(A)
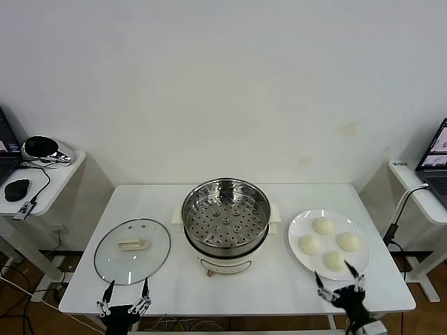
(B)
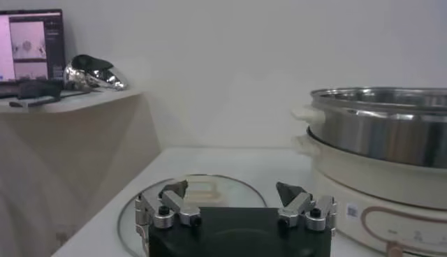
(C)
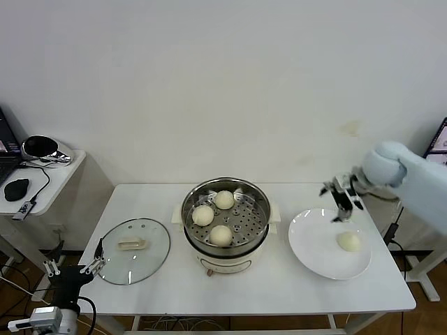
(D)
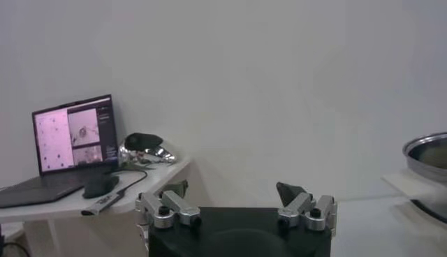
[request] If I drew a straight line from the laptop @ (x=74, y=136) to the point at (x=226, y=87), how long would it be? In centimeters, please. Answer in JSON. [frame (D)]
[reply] {"estimate_cm": 58.9}
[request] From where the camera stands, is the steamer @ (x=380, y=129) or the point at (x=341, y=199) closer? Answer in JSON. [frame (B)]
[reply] {"estimate": "steamer @ (x=380, y=129)"}
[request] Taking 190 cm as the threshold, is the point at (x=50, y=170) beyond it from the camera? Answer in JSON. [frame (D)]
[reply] {"estimate": false}
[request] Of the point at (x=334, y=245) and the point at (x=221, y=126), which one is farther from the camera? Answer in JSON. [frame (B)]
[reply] {"estimate": "point at (x=221, y=126)"}
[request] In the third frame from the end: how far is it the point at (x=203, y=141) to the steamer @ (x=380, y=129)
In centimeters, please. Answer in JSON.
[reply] {"estimate_cm": 58.9}
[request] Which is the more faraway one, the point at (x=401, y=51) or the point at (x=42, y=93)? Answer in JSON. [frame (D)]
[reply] {"estimate": "point at (x=42, y=93)"}
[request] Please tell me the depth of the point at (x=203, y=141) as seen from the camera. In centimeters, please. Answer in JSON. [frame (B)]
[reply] {"estimate_cm": 80.8}
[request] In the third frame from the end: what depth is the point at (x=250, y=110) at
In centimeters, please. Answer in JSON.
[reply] {"estimate_cm": 76.4}
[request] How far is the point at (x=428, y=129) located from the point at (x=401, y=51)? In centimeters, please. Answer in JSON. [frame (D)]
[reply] {"estimate_cm": 22.2}
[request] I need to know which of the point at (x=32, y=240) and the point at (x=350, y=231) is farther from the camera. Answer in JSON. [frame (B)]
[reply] {"estimate": "point at (x=32, y=240)"}
